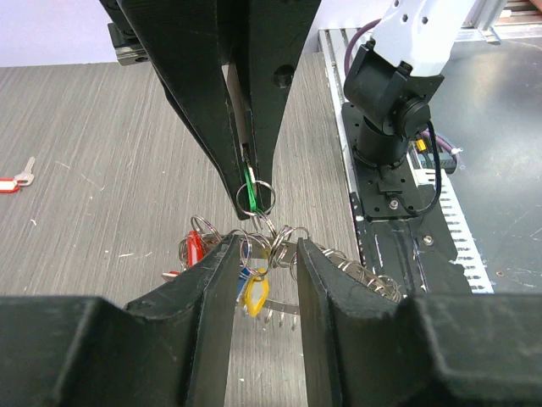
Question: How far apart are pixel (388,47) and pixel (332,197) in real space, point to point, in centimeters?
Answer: Roughly 17.8 centimeters.

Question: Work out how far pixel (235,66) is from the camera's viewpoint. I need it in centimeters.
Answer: The camera is 12.1 centimeters from pixel (235,66).

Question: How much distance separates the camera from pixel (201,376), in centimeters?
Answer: Depth: 7.1 centimeters.

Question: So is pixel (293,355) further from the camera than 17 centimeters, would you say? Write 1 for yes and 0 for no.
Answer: 1

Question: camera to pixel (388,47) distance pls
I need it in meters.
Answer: 0.308 meters.

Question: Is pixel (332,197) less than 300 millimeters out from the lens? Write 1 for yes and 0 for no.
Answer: 0

